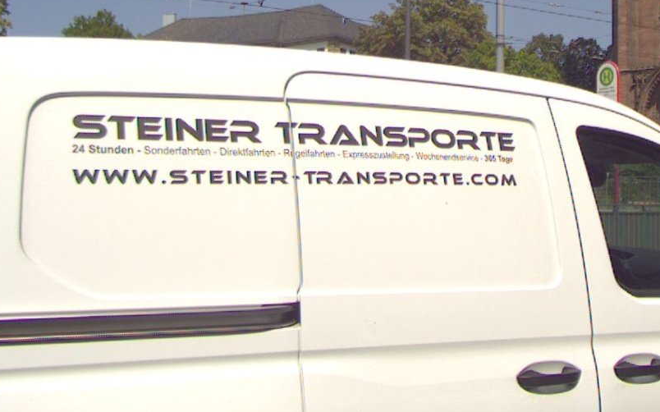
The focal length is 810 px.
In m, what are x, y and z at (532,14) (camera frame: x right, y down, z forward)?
(0.58, -0.52, 2.24)

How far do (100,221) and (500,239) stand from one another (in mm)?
1110

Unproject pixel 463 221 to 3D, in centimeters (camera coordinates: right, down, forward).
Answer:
(37, 4, 225)

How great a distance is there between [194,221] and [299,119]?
417 mm

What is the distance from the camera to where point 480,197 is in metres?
2.29

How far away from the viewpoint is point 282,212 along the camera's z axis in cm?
203

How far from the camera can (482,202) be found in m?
2.27

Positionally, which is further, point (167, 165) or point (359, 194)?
point (359, 194)

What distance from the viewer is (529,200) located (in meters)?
2.32

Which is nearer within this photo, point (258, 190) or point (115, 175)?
point (115, 175)

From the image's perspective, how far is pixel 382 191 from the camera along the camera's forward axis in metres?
2.15

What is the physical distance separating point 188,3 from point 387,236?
757mm

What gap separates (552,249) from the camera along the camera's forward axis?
7.71 ft

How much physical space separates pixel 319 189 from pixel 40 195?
67 centimetres

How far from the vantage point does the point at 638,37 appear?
72346mm

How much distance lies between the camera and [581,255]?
2389 mm

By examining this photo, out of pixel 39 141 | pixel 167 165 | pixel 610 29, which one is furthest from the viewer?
pixel 610 29

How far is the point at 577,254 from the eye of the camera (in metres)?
2.38

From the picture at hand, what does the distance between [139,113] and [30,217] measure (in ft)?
1.04

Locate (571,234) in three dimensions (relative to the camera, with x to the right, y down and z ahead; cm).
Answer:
(73, 8, 239)

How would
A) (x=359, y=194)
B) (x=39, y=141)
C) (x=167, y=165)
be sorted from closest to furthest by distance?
(x=39, y=141) → (x=167, y=165) → (x=359, y=194)

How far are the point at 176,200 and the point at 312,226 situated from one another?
337mm
